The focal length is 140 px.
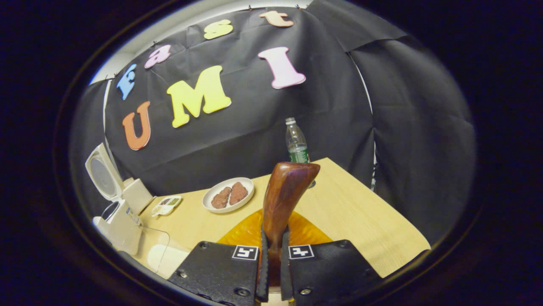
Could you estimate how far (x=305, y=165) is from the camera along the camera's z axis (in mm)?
79

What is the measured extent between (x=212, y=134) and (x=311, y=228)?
2.123ft

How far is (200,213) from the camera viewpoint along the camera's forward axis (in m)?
0.38

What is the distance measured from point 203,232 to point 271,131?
0.54 metres

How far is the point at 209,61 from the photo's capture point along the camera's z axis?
0.52 m

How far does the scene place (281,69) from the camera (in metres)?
0.54

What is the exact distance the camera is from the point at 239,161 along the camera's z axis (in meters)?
0.66

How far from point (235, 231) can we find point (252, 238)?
17 millimetres

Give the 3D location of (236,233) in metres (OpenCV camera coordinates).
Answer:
(-0.028, 0.069, 0.089)

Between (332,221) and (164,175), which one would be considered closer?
(332,221)

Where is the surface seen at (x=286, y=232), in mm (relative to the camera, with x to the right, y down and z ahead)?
(11, 67, 90)

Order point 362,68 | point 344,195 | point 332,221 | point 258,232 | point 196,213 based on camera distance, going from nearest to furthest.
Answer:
point 258,232 < point 332,221 < point 344,195 < point 196,213 < point 362,68

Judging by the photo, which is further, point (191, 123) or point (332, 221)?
point (191, 123)

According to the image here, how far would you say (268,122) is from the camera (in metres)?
0.62

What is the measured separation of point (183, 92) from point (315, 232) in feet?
2.75

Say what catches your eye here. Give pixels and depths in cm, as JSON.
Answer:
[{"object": "wooden spoon", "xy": [282, 199], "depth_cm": 7.9}]

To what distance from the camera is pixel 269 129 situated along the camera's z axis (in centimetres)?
62.7

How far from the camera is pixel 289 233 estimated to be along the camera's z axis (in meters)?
0.09
